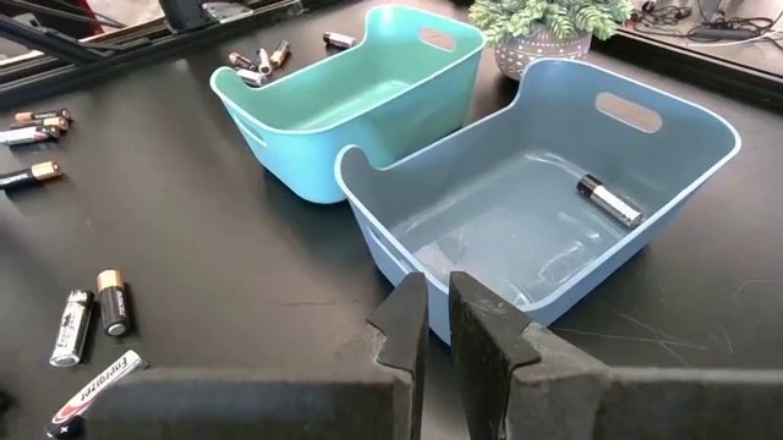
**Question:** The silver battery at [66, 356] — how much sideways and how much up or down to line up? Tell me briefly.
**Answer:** The move is 20.3 cm left and 9.9 cm down.

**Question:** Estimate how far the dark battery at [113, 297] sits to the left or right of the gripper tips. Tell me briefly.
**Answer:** About 19.1 cm left.

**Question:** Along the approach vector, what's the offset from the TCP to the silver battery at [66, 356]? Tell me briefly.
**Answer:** About 9.0 cm along the axis.

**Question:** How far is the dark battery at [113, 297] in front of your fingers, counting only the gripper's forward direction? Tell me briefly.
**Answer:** Around 12.1 cm to go.

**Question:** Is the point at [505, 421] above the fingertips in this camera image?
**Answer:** No.

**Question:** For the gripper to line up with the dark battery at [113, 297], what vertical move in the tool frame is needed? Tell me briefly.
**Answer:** About 7.9 cm down.

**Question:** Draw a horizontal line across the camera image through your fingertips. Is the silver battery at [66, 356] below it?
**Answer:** Yes.

